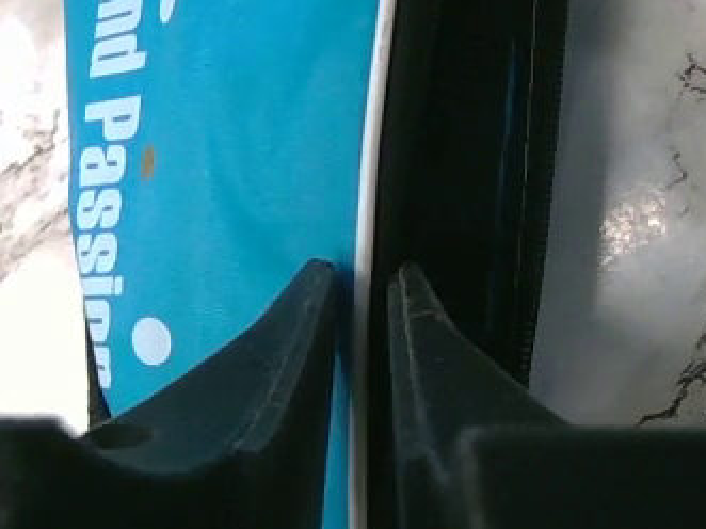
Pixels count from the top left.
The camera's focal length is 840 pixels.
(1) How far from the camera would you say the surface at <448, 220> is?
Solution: 15.4 cm
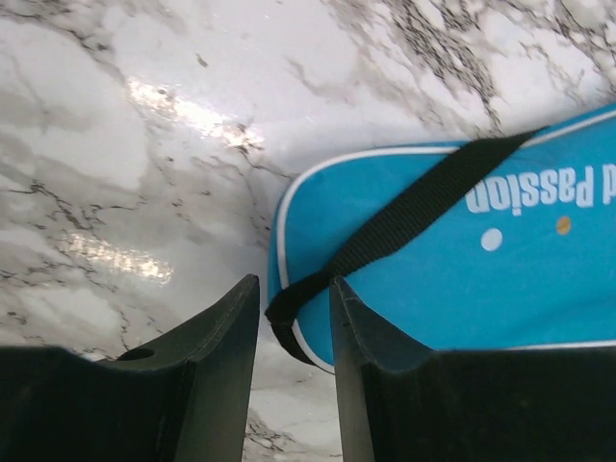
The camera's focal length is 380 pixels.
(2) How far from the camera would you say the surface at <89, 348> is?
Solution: 17.7 cm
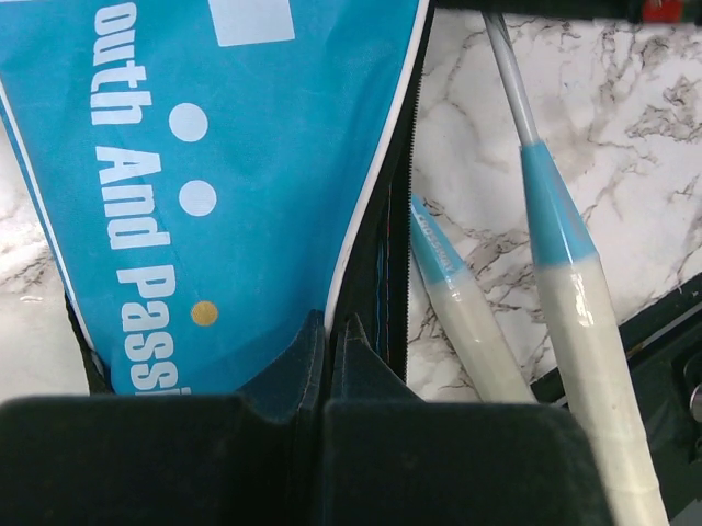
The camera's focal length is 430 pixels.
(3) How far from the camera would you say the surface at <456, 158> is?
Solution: 22.9 cm
